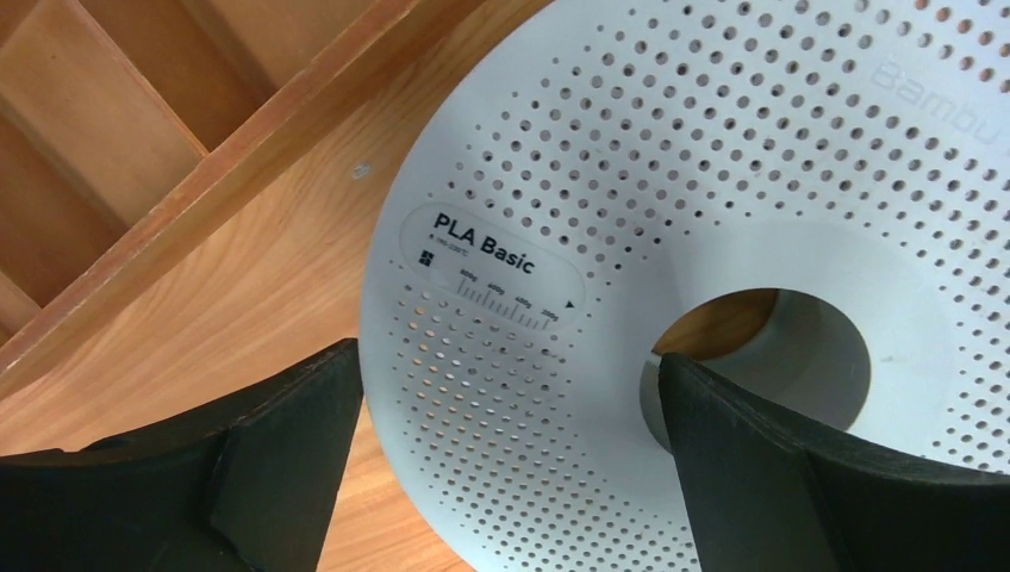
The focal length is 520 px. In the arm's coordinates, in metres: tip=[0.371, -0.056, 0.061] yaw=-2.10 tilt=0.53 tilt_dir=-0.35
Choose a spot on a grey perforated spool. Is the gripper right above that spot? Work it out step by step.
Grey perforated spool: at (739, 155)
Going straight down, the gripper lands at: (511, 355)
Error right in the picture: about 0.050 m
Error up in the picture: about 0.059 m
Picture right, in the arm's axes = (cos(yaw), sin(yaw)) = (cos(-2.10), sin(-2.10)) = (-0.505, -0.863)
Picture up, in the arm's axes = (-sin(yaw), cos(yaw)) = (0.863, -0.505)
Move = error right * picture right + error up * picture up = 0.050 * (-0.505, -0.863) + 0.059 * (0.863, -0.505) = (0.026, -0.073) m
Target = tip + move = (0.371, -0.056) + (0.026, -0.073) = (0.397, -0.129) m
Distance to move = sqrt(0.026^2 + (-0.073)^2) = 0.077 m
Lined up (within 0.02 m)? 0.077 >= 0.02, so no
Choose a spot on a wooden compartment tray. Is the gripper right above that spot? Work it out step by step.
Wooden compartment tray: at (238, 155)
Going straight down, the gripper lands at: (511, 355)
Error right in the picture: about -0.073 m
Error up in the picture: about 0.055 m
Picture right, in the arm's axes = (cos(yaw), sin(yaw)) = (cos(-2.10), sin(-2.10)) = (-0.505, -0.863)
Picture up, in the arm's axes = (-sin(yaw), cos(yaw)) = (0.863, -0.505)
Move = error right * picture right + error up * picture up = -0.073 * (-0.505, -0.863) + 0.055 * (0.863, -0.505) = (0.084, 0.035) m
Target = tip + move = (0.371, -0.056) + (0.084, 0.035) = (0.455, -0.021) m
Distance to move = sqrt(0.084^2 + 0.035^2) = 0.091 m
Lined up (within 0.02 m)? 0.091 >= 0.02, so no
